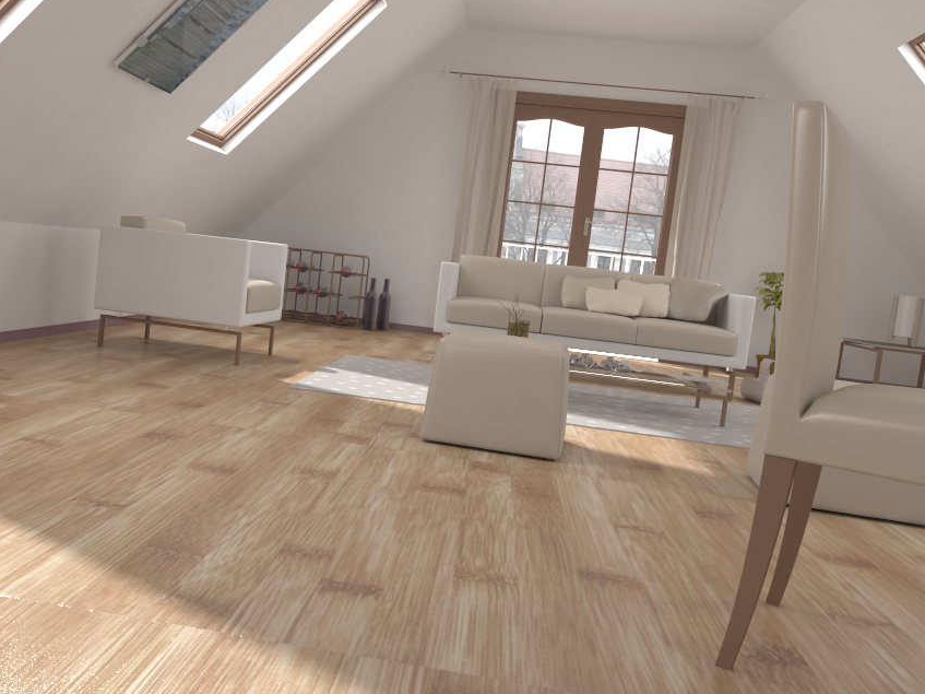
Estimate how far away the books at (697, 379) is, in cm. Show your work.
Edge pixels: (667, 376), (727, 383)
Physical size ~ 30.5 cm
Size in the image = sqrt((727 - 667)**2 + (383 - 376)**2) = 60 px
Focal length ~ 970 px
Depth = focal length * physical size / size in the image = 970 * 30.5 / 60 = 493.1 cm
